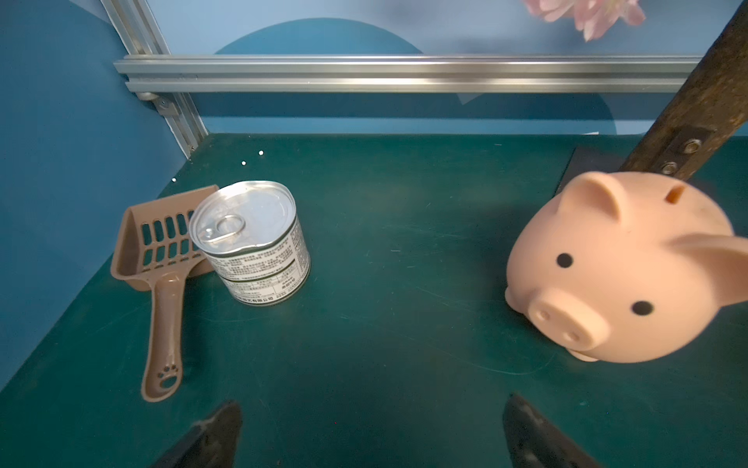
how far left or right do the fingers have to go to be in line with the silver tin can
left 7.8 cm
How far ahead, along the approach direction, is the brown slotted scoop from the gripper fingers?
10.5 cm
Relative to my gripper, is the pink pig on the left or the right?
right
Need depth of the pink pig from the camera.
12.2 cm
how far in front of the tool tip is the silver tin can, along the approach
9.2 cm
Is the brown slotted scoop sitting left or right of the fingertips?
left
